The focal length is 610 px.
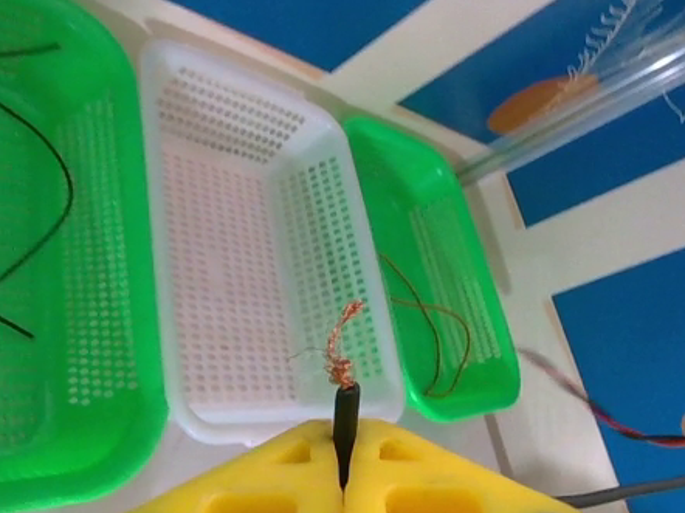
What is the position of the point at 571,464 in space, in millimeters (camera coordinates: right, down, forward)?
(327, 297, 886)

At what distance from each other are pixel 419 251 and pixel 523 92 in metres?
0.27

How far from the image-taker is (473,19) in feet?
2.11

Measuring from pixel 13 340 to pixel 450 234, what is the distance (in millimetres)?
598

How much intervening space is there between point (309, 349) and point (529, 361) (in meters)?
0.44

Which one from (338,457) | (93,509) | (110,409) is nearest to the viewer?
(338,457)

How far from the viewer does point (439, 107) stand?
80.9 centimetres

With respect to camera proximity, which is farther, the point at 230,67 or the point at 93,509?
the point at 230,67

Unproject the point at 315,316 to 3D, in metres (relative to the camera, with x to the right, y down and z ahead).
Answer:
(-0.029, 0.063, 0.649)

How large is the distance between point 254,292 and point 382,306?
0.433ft

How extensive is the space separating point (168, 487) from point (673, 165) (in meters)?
0.75

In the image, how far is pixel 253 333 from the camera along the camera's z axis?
2.014 feet

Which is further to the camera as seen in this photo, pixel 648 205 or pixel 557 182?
pixel 557 182

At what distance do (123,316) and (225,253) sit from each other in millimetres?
203

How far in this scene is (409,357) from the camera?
0.80 meters

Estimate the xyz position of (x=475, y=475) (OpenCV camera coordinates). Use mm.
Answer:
(16, 26, 75)

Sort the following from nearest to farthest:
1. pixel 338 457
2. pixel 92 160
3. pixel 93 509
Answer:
pixel 338 457 → pixel 93 509 → pixel 92 160

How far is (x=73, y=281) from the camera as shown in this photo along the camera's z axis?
46.6 cm

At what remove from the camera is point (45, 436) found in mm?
428

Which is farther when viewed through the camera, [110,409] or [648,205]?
[648,205]

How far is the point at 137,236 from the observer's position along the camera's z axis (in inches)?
17.43

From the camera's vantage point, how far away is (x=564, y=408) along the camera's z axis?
898mm

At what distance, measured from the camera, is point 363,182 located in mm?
862
